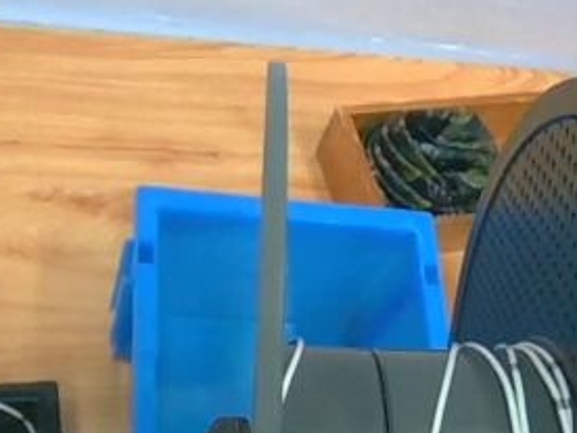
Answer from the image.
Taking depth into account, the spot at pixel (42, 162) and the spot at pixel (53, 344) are 0.122 meters apart.
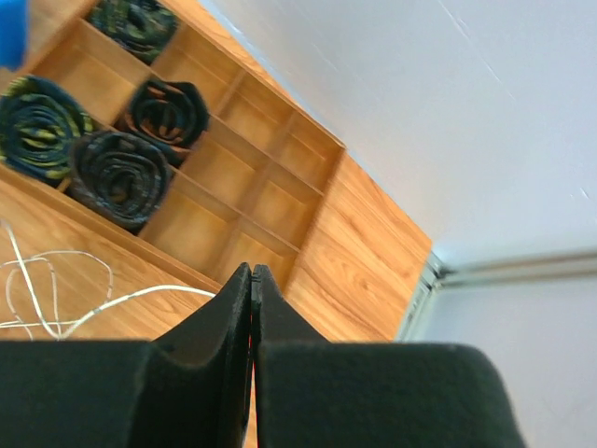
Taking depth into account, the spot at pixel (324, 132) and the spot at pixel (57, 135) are 0.321 meters apart.
